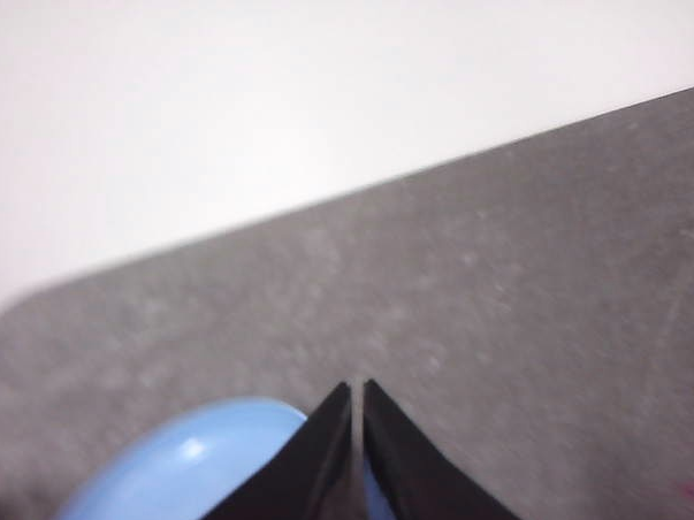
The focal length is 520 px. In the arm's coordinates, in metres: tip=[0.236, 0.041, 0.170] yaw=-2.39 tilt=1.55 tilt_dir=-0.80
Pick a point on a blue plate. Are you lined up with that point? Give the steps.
Blue plate: at (178, 476)
Where the gripper would land if lowered straight down: below the picture
Gap right in the picture ≈ -0.187 m
Gap up in the picture ≈ 0.171 m
Picture right, in the arm's axes = (cos(yaw), sin(yaw)) = (cos(-2.39), sin(-2.39)) = (-0.731, -0.683)
Picture up, in the arm's axes = (-sin(yaw), cos(yaw)) = (0.683, -0.731)
Move = gap right * picture right + gap up * picture up = -0.187 * (-0.731, -0.683) + 0.171 * (0.683, -0.731) = (0.253, 0.003) m
Goal = tip + move = (0.236, 0.041) + (0.253, 0.003) = (0.489, 0.044) m
Distance to move = sqrt(0.253^2 + 0.003^2) = 0.253 m
Lined up (within 0.02 m)? 0.253 >= 0.02, so no
